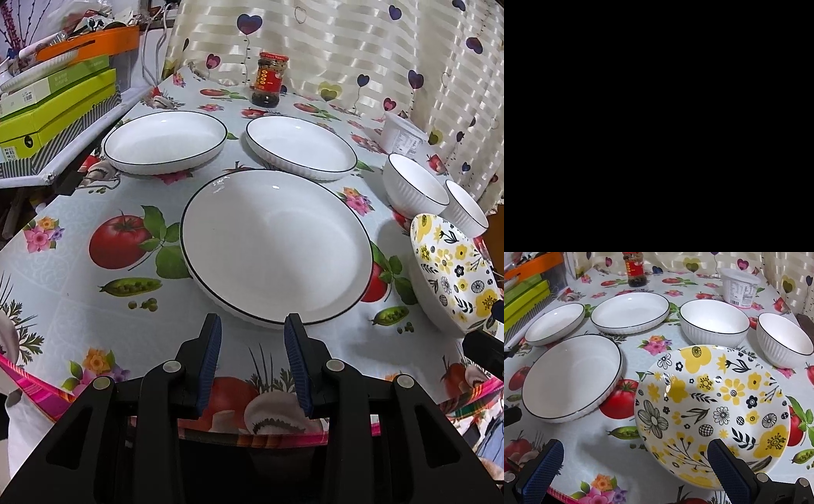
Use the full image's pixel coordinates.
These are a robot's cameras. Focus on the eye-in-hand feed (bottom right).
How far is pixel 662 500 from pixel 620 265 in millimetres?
783

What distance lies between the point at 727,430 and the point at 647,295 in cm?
35.6

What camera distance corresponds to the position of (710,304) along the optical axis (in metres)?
0.296

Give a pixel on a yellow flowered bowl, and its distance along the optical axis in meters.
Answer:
(713, 410), 0.205 meters

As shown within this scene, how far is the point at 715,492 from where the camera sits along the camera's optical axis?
14.7cm

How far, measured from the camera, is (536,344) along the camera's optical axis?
12.41 inches

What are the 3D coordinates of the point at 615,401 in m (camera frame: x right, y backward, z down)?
(-0.059, -0.231, 0.032)

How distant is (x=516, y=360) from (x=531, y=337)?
7.3cm

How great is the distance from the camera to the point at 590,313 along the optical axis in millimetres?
419

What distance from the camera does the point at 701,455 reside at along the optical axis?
0.558ft

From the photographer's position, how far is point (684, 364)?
0.226 meters

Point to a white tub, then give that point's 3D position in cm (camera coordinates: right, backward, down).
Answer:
[740, 287], at (21.1, -35.7, -22.8)

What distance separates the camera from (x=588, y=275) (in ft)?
1.919

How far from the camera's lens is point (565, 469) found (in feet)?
0.539

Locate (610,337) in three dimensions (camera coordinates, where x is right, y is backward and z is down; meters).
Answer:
(-0.094, -0.330, -0.082)

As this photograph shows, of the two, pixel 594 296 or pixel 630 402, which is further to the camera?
pixel 594 296

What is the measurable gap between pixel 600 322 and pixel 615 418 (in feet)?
0.820

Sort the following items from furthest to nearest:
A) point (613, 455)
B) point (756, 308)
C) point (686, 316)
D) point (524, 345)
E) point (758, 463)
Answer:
point (756, 308)
point (524, 345)
point (686, 316)
point (613, 455)
point (758, 463)

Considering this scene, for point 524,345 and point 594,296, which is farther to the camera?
point 594,296
